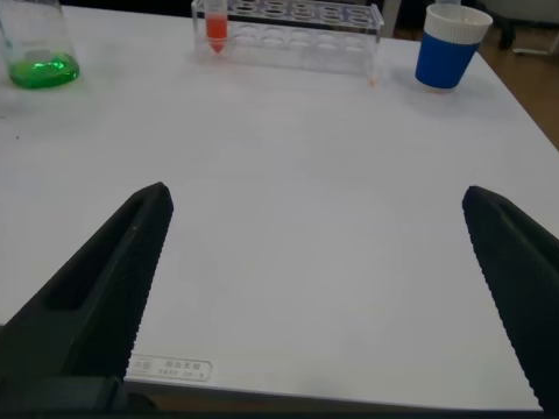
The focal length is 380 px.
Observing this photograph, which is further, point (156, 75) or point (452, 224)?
point (156, 75)

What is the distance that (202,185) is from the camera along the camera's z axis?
1.088 ft

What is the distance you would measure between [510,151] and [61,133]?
1.526ft

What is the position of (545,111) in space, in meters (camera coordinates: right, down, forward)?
(1.467, -0.542, 2.029)

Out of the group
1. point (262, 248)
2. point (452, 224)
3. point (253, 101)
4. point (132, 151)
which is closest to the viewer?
point (262, 248)

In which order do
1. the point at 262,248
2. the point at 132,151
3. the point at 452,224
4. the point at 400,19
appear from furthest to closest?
1. the point at 400,19
2. the point at 132,151
3. the point at 452,224
4. the point at 262,248

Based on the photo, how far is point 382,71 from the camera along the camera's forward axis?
20.83 inches

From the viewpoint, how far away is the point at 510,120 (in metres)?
0.452

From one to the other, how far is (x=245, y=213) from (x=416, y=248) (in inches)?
5.49

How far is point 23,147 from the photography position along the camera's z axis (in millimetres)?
355

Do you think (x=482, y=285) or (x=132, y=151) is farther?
(x=132, y=151)

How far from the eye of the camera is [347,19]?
0.495 meters

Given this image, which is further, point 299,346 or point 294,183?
point 294,183

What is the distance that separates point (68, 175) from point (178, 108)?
0.142m

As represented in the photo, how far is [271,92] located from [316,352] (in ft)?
1.081

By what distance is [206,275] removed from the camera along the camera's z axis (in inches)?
10.41

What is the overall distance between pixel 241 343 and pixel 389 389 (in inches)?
3.57

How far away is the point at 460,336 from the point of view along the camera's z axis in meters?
0.241

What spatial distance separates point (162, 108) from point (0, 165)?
0.161 meters

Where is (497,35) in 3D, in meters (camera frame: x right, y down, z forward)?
(1.702, -1.356, 2.886)

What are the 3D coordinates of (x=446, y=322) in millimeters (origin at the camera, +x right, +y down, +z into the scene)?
(112, 76, 247)

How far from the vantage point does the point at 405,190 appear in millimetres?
345

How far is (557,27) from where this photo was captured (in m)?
3.109
